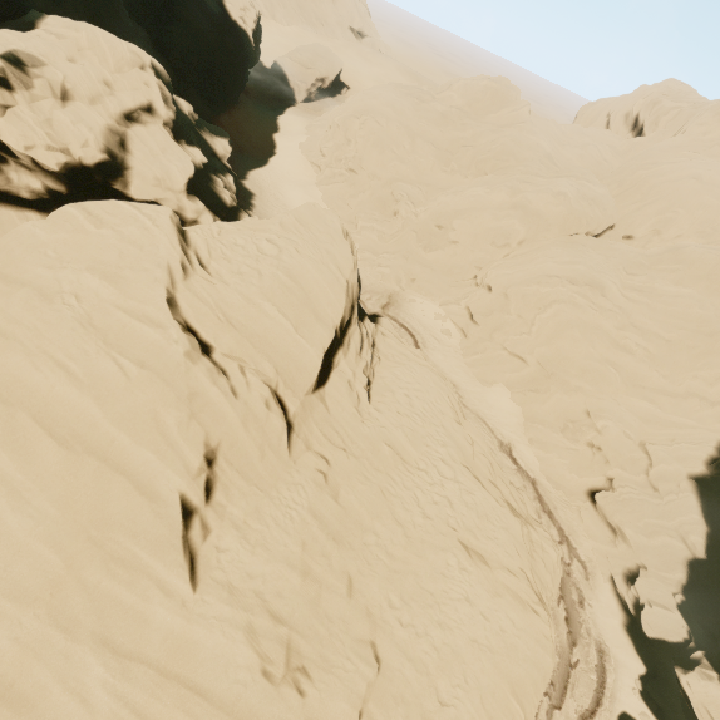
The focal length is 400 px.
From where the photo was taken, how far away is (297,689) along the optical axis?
8.89m

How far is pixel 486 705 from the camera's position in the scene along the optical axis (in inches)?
435

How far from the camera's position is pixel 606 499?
23.3 meters

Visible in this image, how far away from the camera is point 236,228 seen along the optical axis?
16.4m

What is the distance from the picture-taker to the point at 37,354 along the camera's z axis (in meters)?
10.5

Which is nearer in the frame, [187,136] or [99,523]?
[99,523]

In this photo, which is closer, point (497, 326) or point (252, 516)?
point (252, 516)

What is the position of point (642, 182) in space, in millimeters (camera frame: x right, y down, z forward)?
(24163, -15125, 33245)

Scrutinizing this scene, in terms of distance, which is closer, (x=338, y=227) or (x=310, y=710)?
(x=310, y=710)

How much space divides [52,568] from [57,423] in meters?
3.33

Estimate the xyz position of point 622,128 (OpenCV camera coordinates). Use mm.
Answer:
(29917, -26280, 44369)

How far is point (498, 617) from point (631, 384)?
2073 centimetres

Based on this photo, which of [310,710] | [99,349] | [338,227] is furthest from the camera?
[338,227]

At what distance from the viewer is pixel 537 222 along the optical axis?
31.6 meters

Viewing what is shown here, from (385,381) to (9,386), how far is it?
12.8 meters

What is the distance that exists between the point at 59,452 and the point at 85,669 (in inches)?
187

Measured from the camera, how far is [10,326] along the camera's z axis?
10744 mm

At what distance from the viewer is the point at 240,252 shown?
582 inches

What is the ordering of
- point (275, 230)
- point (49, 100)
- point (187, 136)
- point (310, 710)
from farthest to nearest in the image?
point (187, 136), point (49, 100), point (275, 230), point (310, 710)

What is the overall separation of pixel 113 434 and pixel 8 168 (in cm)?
2072

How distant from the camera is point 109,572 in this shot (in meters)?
9.40

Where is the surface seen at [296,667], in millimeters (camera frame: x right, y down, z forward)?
(-1429, 7044, 9264)

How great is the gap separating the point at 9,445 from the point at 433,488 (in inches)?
515
